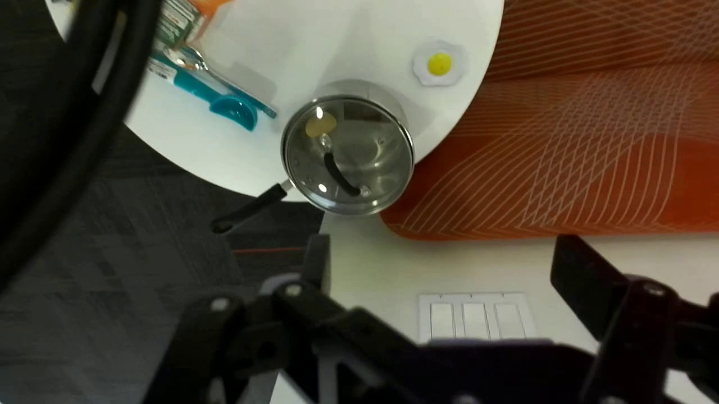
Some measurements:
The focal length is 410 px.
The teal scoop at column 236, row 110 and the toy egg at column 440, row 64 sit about 10.5 inches from each other.
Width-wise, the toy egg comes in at 2.4 inches.
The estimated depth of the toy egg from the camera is 19.2 inches.
